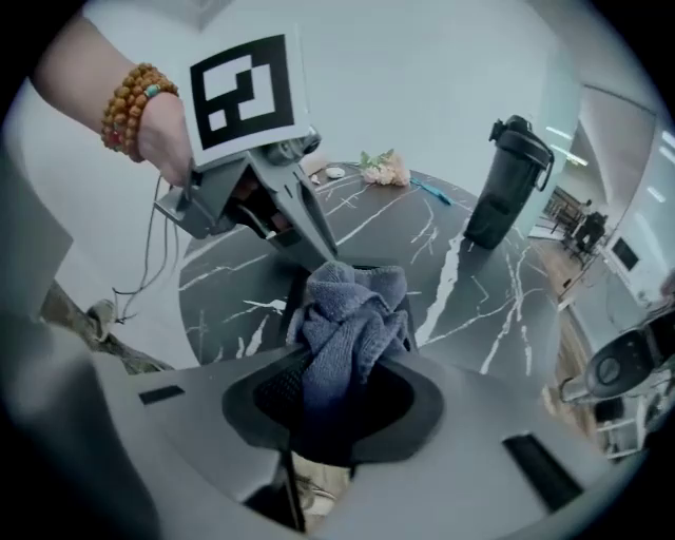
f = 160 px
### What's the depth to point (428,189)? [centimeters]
38.8

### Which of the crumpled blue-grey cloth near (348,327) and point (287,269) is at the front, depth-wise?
crumpled blue-grey cloth near (348,327)

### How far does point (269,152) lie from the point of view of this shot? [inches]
3.2

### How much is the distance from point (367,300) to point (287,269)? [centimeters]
11.4

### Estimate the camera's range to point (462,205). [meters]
0.339

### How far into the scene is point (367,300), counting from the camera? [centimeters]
10.3

